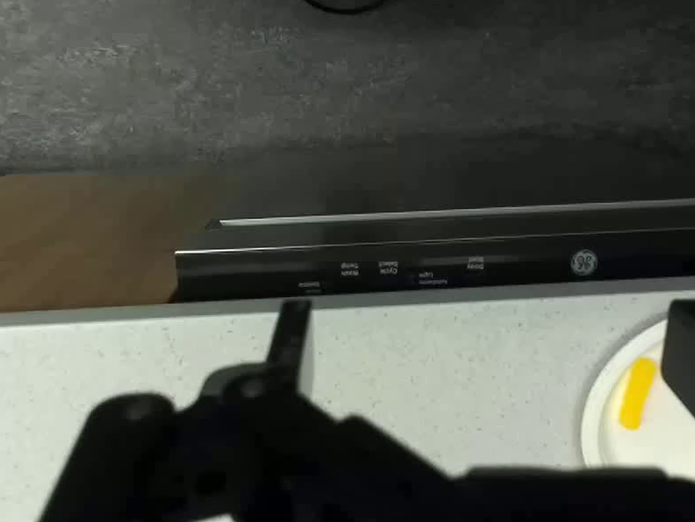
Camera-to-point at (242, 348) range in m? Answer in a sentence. The estimated depth of the point at (242, 348) from the camera is 0.452 m.
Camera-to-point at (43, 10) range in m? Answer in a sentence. The estimated depth of the point at (43, 10) from the camera is 1.158 m.
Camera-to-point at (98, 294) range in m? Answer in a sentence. The estimated depth of the point at (98, 294) from the camera is 0.496 m.
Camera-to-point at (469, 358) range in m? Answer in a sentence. The estimated depth of the point at (469, 358) from the camera is 0.462 m.
